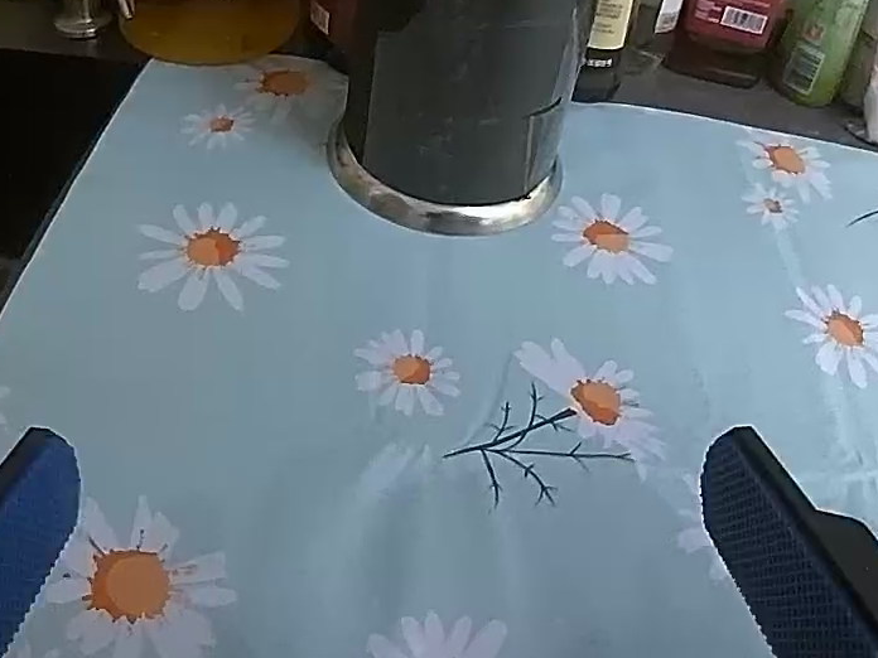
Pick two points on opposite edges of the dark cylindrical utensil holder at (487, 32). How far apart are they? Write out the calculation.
Actual size ≈ 9.5 cm
Edge pixels: (358, 16), (583, 45)
Size in the image = √((583 - 358)² + (45 - 16)²) = 227 px
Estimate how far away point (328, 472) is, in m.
0.26
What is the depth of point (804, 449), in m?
0.28
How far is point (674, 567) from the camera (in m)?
0.24
